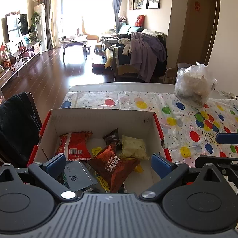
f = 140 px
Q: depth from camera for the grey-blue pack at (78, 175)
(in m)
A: It's 0.276 metres away.
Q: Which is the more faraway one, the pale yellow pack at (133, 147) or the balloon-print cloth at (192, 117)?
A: The balloon-print cloth is farther.
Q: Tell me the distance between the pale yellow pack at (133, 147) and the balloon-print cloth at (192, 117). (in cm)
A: 35.1 centimetres or so.
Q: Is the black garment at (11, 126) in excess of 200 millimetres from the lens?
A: yep
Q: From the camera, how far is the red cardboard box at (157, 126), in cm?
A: 32.0 centimetres from the camera.
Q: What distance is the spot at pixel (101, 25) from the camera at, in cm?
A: Somewhere near 377.5 centimetres.
